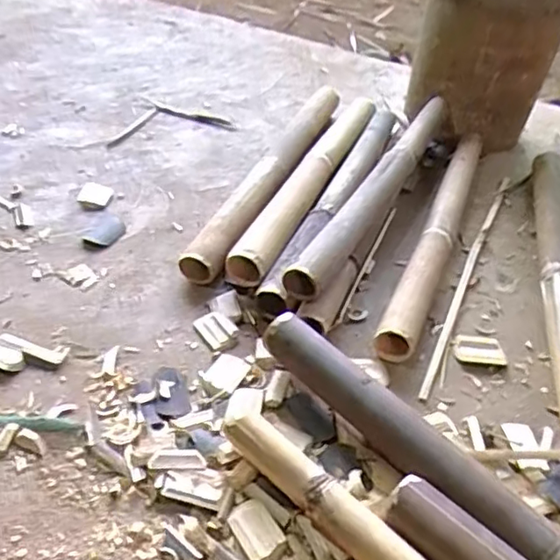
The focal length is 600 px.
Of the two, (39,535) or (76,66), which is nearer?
(39,535)

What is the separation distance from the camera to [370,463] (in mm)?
626

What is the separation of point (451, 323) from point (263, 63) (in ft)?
2.905

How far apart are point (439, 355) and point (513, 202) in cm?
43.6

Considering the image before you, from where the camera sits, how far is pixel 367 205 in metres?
0.844

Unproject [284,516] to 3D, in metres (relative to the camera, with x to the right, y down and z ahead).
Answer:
(0.005, 0.229, 0.579)

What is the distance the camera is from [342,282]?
79.6 cm

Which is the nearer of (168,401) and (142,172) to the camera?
(168,401)

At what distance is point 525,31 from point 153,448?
0.937 metres

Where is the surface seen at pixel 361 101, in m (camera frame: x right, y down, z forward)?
(0.168, -0.369, 1.234)

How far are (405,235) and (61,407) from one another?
1.910ft

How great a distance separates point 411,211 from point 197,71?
0.643 m

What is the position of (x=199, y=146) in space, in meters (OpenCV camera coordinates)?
(-0.149, -0.249, 1.110)

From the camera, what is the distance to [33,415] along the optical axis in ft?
2.113

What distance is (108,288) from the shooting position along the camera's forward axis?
811 mm

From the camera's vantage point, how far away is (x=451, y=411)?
27.86 inches

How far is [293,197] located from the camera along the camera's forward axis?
92.7 centimetres

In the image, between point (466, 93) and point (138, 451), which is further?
point (466, 93)

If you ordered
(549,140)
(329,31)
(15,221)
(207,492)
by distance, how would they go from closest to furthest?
(207,492) → (15,221) → (549,140) → (329,31)

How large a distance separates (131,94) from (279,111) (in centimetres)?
31.1

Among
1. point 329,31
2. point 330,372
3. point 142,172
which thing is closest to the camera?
point 330,372

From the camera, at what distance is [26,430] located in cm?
61.9

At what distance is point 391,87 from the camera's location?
4.799 ft
